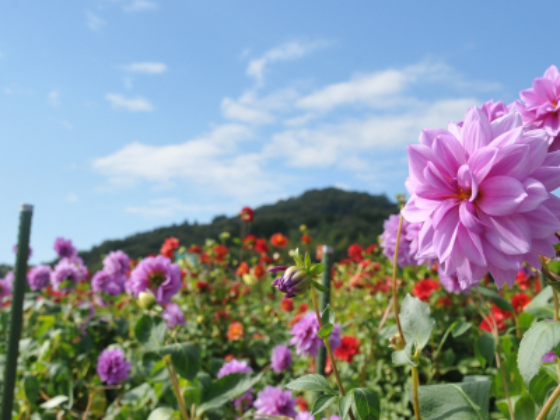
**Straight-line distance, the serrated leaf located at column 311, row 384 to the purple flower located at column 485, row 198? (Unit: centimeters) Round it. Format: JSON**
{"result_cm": 26}

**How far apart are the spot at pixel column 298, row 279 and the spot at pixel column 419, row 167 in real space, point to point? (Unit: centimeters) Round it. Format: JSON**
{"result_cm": 17}

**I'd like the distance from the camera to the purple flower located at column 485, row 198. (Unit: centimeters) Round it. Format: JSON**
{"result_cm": 60}

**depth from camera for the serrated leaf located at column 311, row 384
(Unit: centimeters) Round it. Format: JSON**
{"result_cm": 69}

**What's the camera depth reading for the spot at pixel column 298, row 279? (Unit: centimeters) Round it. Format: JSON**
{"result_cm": 68}

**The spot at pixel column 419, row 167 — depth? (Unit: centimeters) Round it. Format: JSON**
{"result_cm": 61}

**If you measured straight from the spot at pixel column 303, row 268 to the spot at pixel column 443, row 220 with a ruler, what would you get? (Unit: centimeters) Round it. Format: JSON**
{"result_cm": 16}

